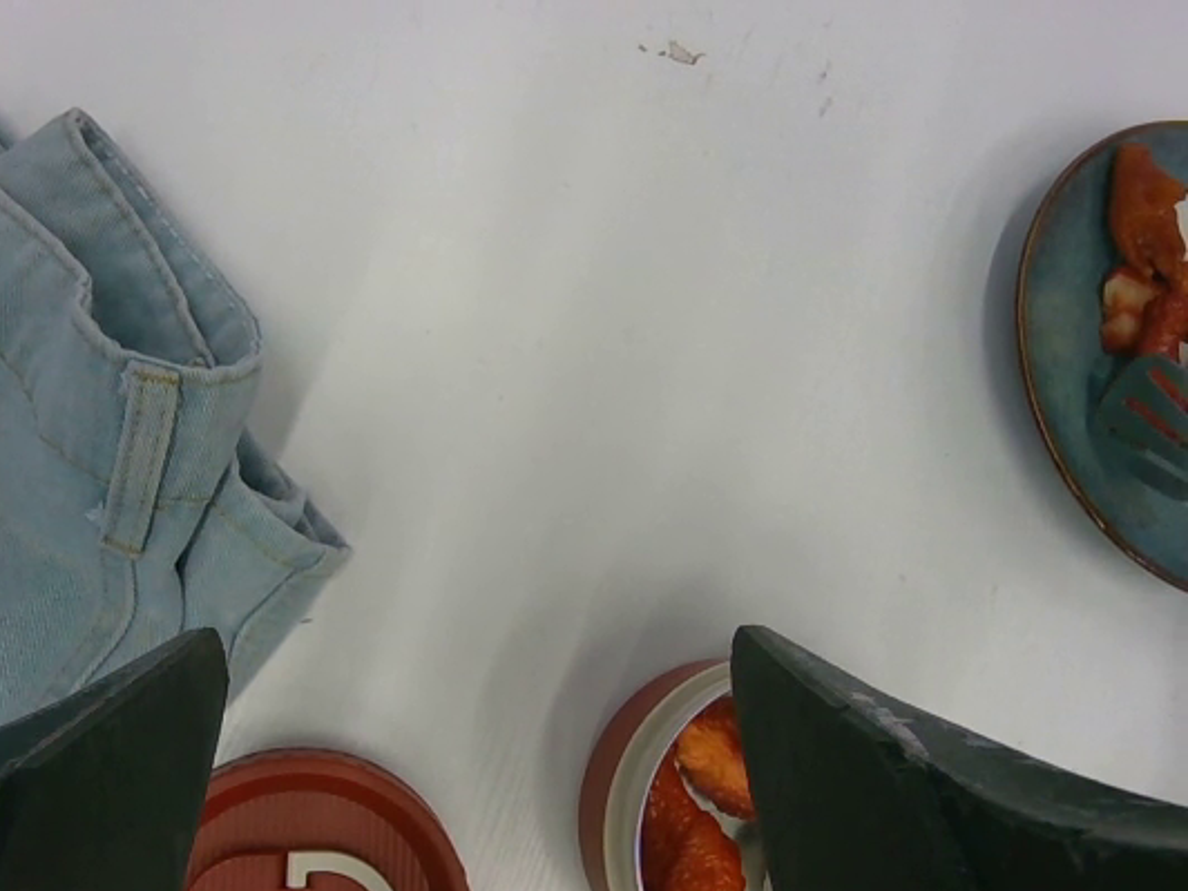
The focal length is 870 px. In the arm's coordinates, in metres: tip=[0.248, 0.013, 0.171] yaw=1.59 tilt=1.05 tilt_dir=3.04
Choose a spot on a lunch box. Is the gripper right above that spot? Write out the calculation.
Lunch box: pixel (617, 782)
Spot straight below the gripper: (384, 662)
Offset right in the picture ≈ 0.071 m
Offset up in the picture ≈ -0.039 m
Picture right, in the arm's axes = (cos(yaw), sin(yaw)) = (cos(1.59), sin(1.59)) = (-0.019, 1.000)
Picture up, in the arm's axes = (-sin(yaw), cos(yaw)) = (-1.000, -0.019)
Move = offset right × picture right + offset up × picture up = 0.071 × (-0.019, 1.000) + (-0.039) × (-1.000, -0.019) = (0.038, 0.072) m
Goal = tip + move = (0.248, 0.013) + (0.038, 0.072) = (0.286, 0.085) m
Length of the move = √(0.038² + 0.072²) = 0.081 m
Lined up (within 0.02 m)? 0.081 ≥ 0.02, so no
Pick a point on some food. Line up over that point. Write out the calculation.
Food: pixel (1144, 224)
Spot straight below the gripper: (384, 662)
Offset right in the picture ≈ 0.312 m
Offset up in the picture ≈ 0.178 m
Picture right, in the arm's axes = (cos(yaw), sin(yaw)) = (cos(1.59), sin(1.59)) = (-0.019, 1.000)
Picture up, in the arm's axes = (-sin(yaw), cos(yaw)) = (-1.000, -0.019)
Move = offset right × picture right + offset up × picture up = 0.312 × (-0.019, 1.000) + 0.178 × (-1.000, -0.019) = (-0.184, 0.309) m
Goal = tip + move = (0.248, 0.013) + (-0.184, 0.309) = (0.064, 0.322) m
Length of the move = √((-0.184)² + 0.309²) = 0.360 m
Lined up before the move (within 0.02 m)? 0.360 ≥ 0.02, so no
